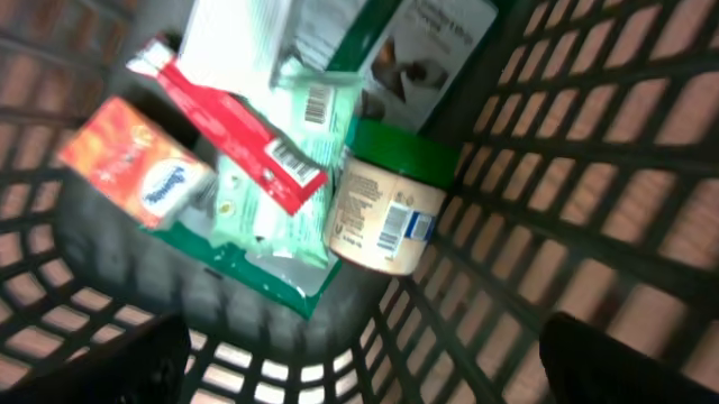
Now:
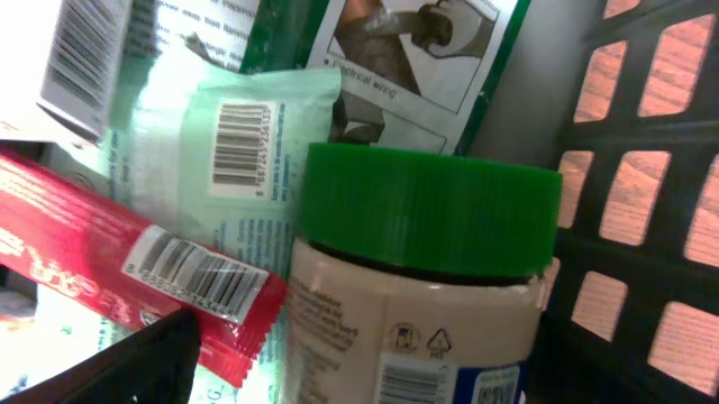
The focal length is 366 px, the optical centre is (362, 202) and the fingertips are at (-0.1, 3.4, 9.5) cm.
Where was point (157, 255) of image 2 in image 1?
[277, 150]
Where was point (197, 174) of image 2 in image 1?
[298, 116]
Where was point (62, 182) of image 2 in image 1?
[247, 111]
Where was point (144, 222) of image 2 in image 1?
[274, 134]
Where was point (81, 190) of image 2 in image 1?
[253, 116]
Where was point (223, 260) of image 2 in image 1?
[302, 158]
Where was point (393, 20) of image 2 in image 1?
[399, 65]
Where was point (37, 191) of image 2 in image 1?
[239, 112]
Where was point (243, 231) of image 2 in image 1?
[314, 144]
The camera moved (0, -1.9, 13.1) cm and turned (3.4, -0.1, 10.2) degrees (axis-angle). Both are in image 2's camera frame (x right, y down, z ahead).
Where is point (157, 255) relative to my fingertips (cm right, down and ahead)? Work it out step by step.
Match in image 1: (277, 150)
Lens distortion: small
Corrected for the turn = (277, 150) rotated by (-3.4, 0.1, -10.2) degrees = (272, 188)
Shift in x = 272 − 157 = 115 px
Pixels from centre = 272 − 362 = -90 px
Depth = (focal length × move right − pixels from centre × move ahead) ÷ shift = (366 × 0 − (-90) × 13.1) ÷ 115 = (0 − (-1179)) ÷ 115 = 1179 ÷ 115 = 10.3 cm
Right of the camera = (x − centre x) × depth ÷ focal length = (157 − 362) × 10.3 ÷ 366 = -5.8 cm
Down from the camera = (y − centre y) × depth ÷ focal length = (255 − 202) × 10.3 ÷ 366 = 1.5 cm
Offset = (right, down, depth) − fingertips = (-5.8, 1.5, 10.3) − (-0.1, 3.4, 9.5) = (-5.7, -1.9, 0.8) cm
Between the fingers? no
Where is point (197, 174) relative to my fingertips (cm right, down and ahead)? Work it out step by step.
Match in image 1: (298, 116)
Lens distortion: small
Corrected for the turn = (298, 116) rotated by (-3.4, 0.1, -10.2) degrees = (287, 151)
Shift in x = 287 − 197 = 90 px
Pixels from centre = 287 − 362 = -75 px
Depth = (focal length × move right − pixels from centre × move ahead) ÷ shift = (366 × 0 − (-75) × 13.1) ÷ 90 = (0 − (-982.5)) ÷ 90 = 982.5 ÷ 90 = 10.9 cm
Right of the camera = (x − centre x) × depth ÷ focal length = (197 − 362) × 10.9 ÷ 366 = -4.9 cm
Down from the camera = (y − centre y) × depth ÷ focal length = (174 − 202) × 10.9 ÷ 366 = -0.8 cm
Offset = (right, down, depth) − fingertips = (-4.9, -0.8, 10.9) − (-0.1, 3.4, 9.5) = (-4.8, -4.2, 1.4) cm
Between the fingers? no
